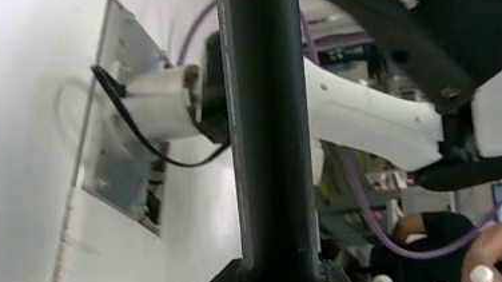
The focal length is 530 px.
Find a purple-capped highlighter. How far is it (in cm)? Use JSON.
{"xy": [271, 139], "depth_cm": 10.2}
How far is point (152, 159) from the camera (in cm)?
54.2
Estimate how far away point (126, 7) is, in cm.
52.9
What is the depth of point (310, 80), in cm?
46.5
